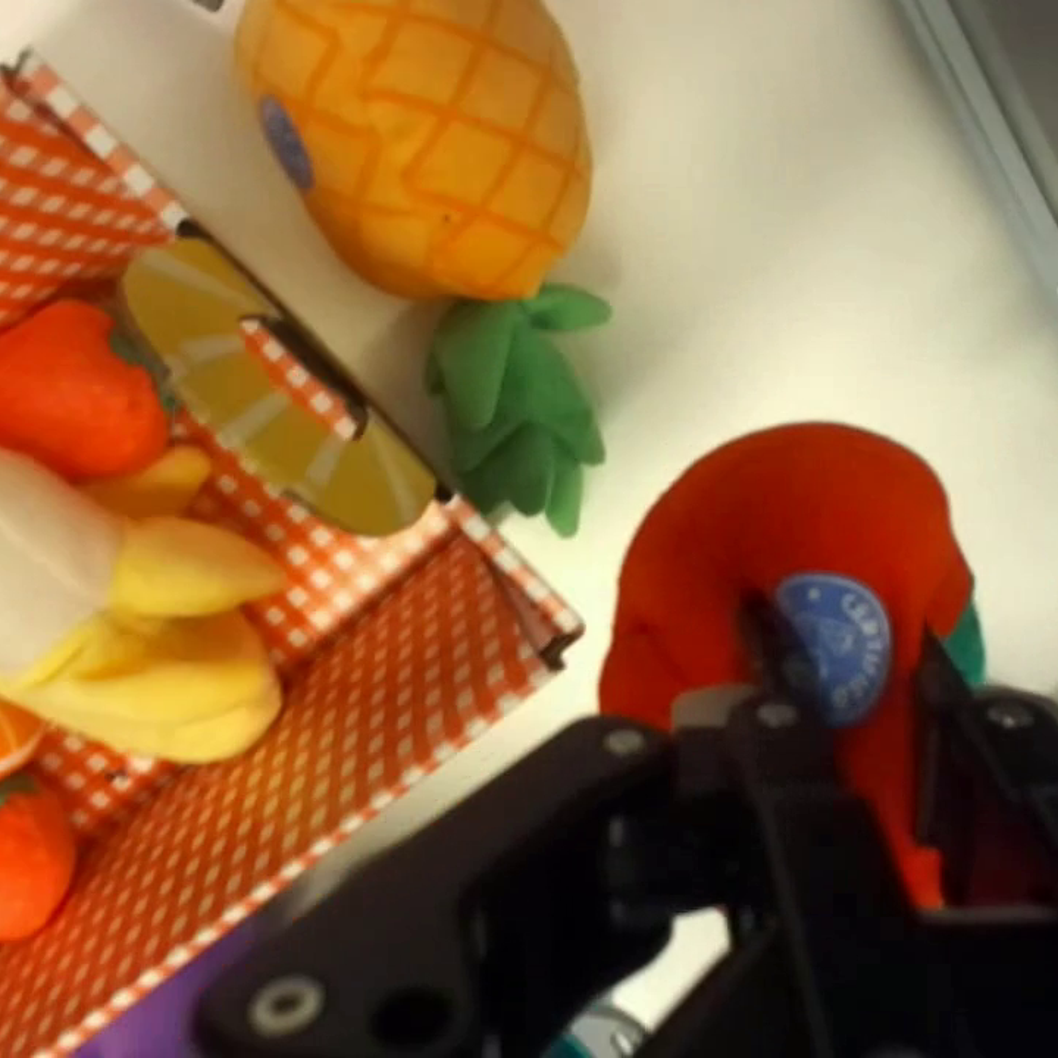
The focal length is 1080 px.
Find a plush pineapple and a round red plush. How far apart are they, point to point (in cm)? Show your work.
Plush pineapple: at (416, 90), depth ≈ 24.8 cm
Round red plush: at (814, 497), depth ≈ 18.2 cm
Difference in the image plane ≈ 12.5 cm
Depth difference = 24.8 - 18.2 = 6.6 cm
Distance = √(difference in the image plane² + depth difference²) = √(12.5² + 6.6²) = 14.1 cm
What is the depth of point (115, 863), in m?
0.353
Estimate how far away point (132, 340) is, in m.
0.310
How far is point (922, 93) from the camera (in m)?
0.325
